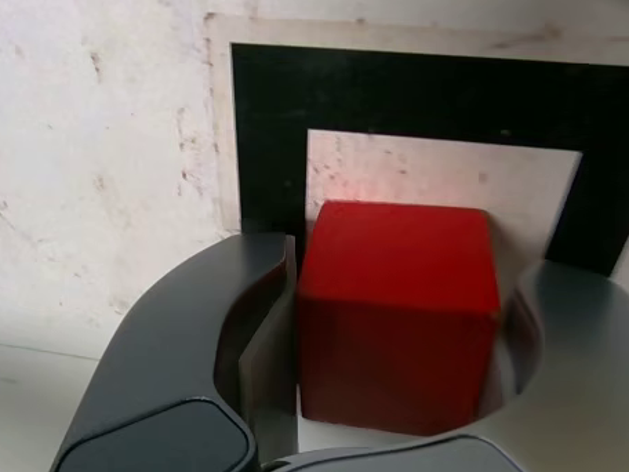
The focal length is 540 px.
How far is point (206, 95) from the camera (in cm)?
12.6
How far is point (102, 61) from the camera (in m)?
0.126
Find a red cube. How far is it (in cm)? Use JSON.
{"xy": [397, 289], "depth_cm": 11.0}
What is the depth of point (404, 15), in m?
0.108
